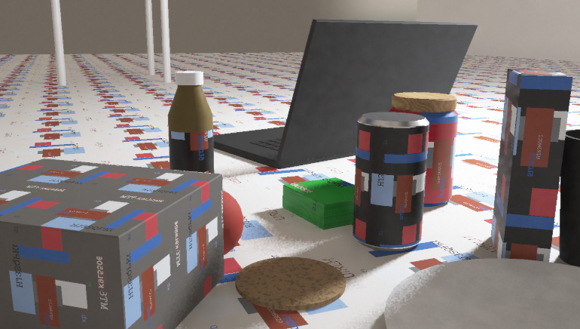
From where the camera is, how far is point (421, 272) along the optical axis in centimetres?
43.6

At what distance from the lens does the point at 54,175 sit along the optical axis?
42.4 cm

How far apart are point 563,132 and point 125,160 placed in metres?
0.633

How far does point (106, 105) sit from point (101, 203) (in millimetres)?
1192

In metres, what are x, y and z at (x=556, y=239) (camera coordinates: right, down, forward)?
(0.264, 0.074, 0.549)

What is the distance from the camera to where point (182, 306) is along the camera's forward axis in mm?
384

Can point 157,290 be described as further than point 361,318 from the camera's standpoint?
No

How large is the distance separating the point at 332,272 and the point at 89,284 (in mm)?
209

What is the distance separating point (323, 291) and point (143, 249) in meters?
0.157

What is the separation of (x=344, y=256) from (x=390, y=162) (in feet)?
0.310

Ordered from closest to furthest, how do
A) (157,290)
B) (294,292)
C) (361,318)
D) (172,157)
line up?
(157,290)
(361,318)
(294,292)
(172,157)

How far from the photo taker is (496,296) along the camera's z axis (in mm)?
419

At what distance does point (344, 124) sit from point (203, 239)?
18.78 inches

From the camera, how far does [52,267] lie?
12.52 inches

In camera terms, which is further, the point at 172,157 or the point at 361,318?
the point at 172,157

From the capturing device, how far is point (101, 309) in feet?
1.033

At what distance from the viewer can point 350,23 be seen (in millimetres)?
736

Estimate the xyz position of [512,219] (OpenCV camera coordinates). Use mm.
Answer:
(186, 46, 463)

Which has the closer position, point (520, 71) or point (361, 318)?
point (361, 318)

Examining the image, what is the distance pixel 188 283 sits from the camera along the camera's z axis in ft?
1.281

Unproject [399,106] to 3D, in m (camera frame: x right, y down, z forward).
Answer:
(0.126, -0.067, 0.634)

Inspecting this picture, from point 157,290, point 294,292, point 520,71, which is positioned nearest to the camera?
point 157,290

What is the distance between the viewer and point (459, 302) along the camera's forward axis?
15.91 inches
